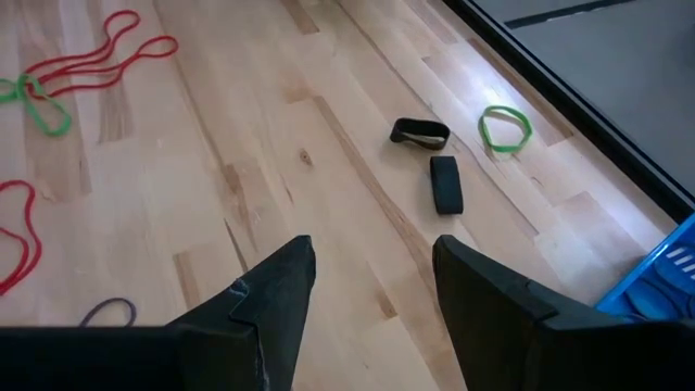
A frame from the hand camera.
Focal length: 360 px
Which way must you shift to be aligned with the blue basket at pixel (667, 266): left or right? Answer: Right
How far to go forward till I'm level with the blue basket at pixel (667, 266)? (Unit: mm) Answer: 150 mm
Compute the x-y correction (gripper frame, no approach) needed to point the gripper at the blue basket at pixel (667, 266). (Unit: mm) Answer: Right by 250 mm / down by 101 mm
